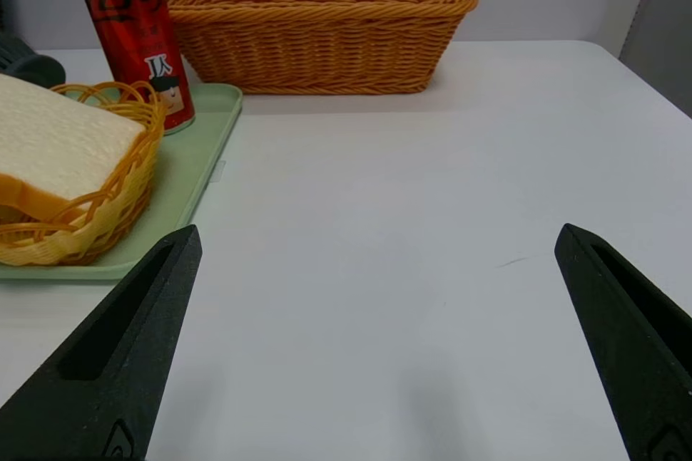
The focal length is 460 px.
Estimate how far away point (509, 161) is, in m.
0.349
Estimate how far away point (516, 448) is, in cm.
18.4
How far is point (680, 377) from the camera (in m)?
0.072
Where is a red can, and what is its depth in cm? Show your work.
Location: (131, 22)
Edge pixels: (112, 72), (178, 47)
Size in the image = √((178 − 112)² + (72 − 47)²) = 71 px
Actual size ≈ 5.4 cm
Distance = focal length × actual size ÷ size in the image = 460 × 5.4 ÷ 71 = 35.0 cm
